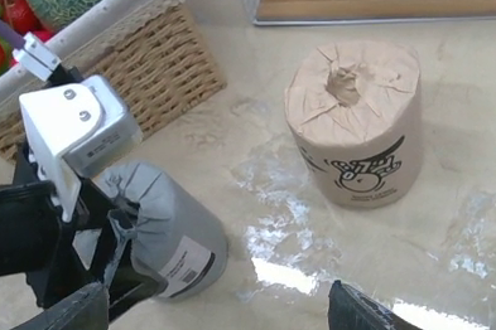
Straight-line from the fingertips, is the wicker fruit basket at pixel [139, 38] at most 500 mm away?
=> yes
is the claw on the right of the tan printed roll at pixel [352, 98]?
=> no
Could you work out how the grey paper towel roll at pixel [181, 241] must move to reach the tan printed roll at pixel [352, 98], in terms of the camera's left/right, up/down and forward/back? A rough figure will do.
=> right by 134 mm; up by 110 mm; back by 37 mm
